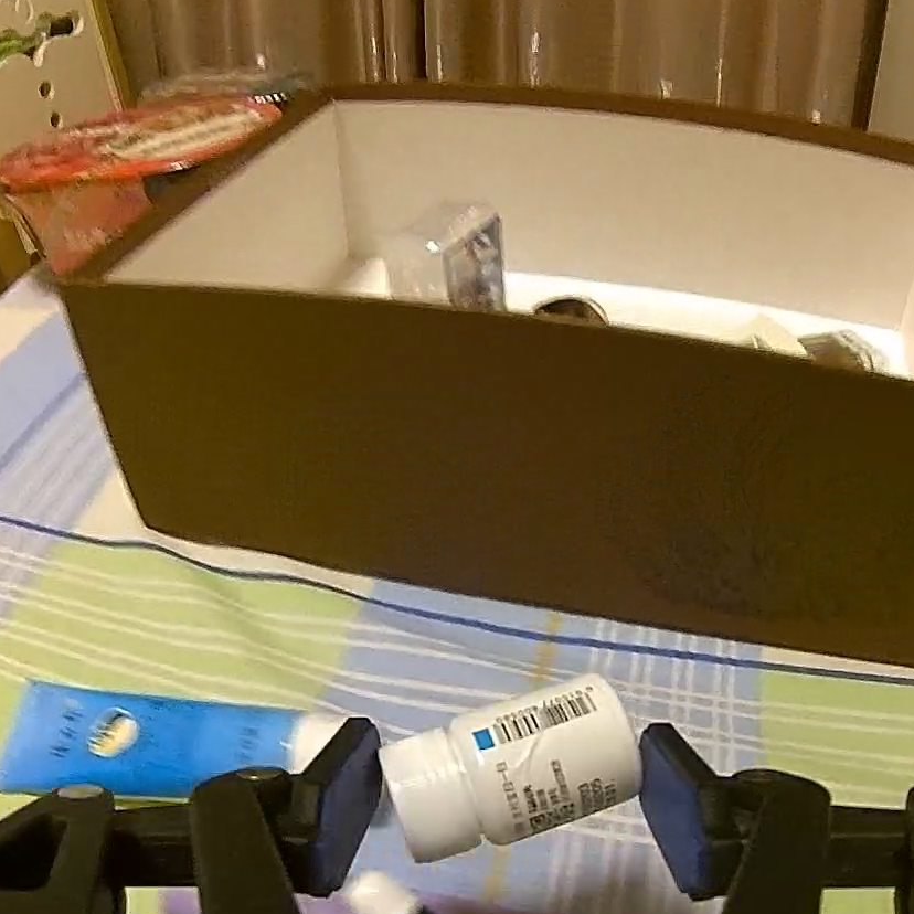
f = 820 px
If a function returns true when its first argument is farther from the camera, does `check(the white bottle near (531, 763), the blue tube)` return true?
No.
Which wording, farther from or closer to, turns 'the white bottle near (531, 763) is ___ the lens than the blue tube' into an incorrect statement?
Farther from.
If a tape measure were stretched from the blue tube to the white bottle near (531, 763), which way would it unroll in the image, right or left?
Right.
Which side of centre would the blue tube appear on in a copy of this photo wrongly mirrored left-to-right once, right or left?
Right.
